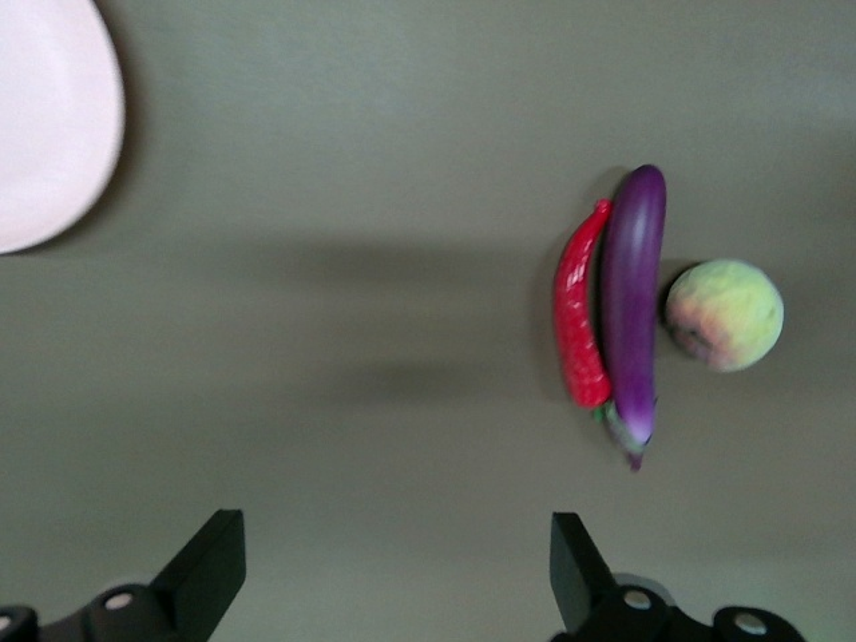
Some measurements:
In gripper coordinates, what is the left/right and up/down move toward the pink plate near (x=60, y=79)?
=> left by 0.204 m; up by 0.192 m
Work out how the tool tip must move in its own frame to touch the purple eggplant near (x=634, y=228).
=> right by 0.150 m; up by 0.113 m; forward by 0.203 m
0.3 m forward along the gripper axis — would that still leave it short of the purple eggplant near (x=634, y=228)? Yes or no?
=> no
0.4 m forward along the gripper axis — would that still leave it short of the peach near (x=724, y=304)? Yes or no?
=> no
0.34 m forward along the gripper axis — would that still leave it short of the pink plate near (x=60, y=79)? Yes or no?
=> no
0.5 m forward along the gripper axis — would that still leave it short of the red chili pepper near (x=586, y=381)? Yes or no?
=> no
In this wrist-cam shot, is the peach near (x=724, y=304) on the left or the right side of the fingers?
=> right
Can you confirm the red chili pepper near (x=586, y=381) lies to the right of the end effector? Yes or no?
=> yes
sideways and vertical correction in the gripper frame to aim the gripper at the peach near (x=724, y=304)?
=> right by 0.212 m; up by 0.061 m
